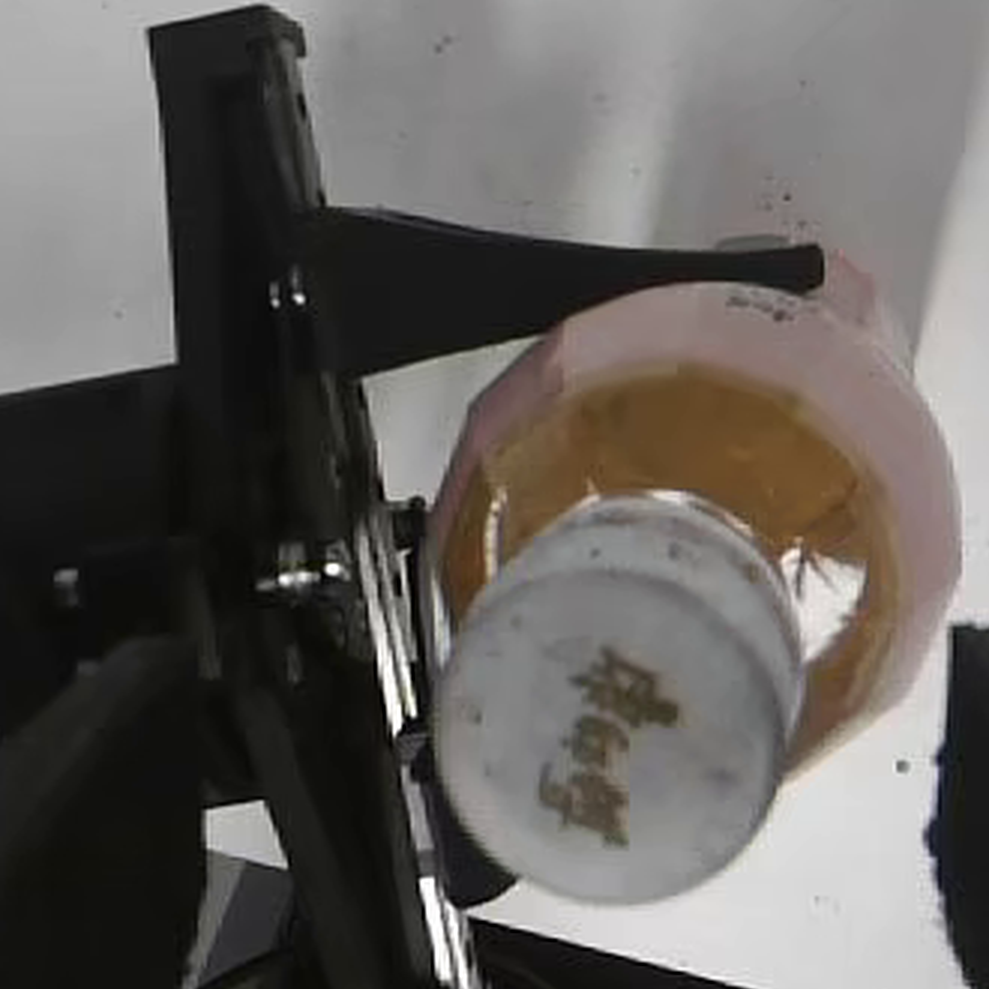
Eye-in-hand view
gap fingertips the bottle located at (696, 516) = 2 centimetres
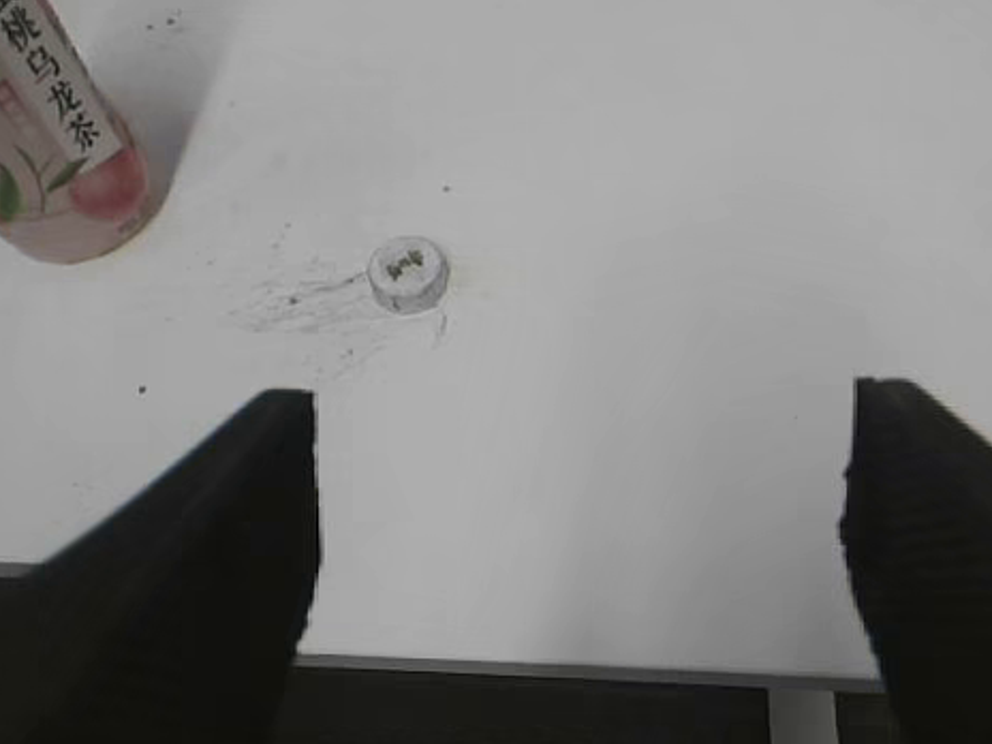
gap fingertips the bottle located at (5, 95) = 32 centimetres
